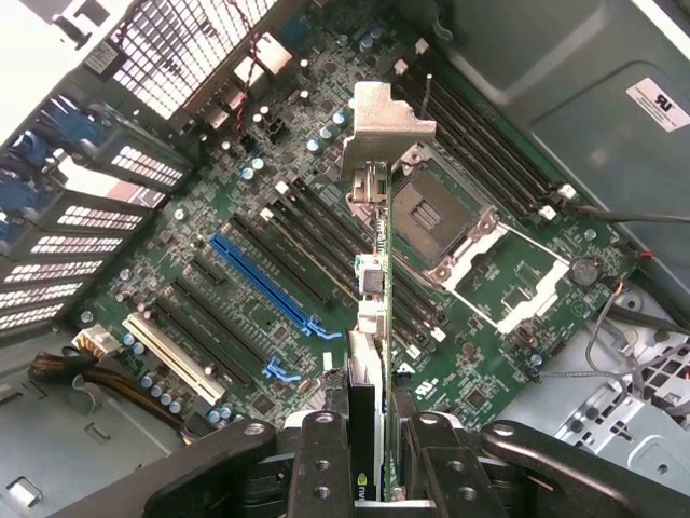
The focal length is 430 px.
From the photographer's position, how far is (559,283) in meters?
0.315

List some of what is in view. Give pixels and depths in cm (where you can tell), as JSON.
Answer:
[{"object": "gpu", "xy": [374, 276]}, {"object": "motherboard", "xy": [259, 259], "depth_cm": 30.6}]

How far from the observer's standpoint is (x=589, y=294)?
0.315 metres

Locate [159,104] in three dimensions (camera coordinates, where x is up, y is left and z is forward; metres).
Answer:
(0.093, 0.107, 0.245)

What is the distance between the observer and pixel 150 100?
9.27 inches

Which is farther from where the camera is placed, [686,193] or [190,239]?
[190,239]

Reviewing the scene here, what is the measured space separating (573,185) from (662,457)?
181mm

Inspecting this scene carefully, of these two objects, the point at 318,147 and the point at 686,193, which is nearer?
the point at 686,193

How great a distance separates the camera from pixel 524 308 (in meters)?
0.264

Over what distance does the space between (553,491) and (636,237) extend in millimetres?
278

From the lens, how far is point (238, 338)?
0.303 metres

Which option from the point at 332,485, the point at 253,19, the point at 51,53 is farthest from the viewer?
the point at 253,19

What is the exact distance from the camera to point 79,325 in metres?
0.306

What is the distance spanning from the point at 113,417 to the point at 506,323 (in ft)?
0.847

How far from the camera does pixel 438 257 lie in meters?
0.307

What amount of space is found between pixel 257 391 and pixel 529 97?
27.5 centimetres

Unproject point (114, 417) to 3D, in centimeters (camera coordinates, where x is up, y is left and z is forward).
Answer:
(-9.9, 14.8, 27.3)

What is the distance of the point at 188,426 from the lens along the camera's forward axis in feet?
0.971
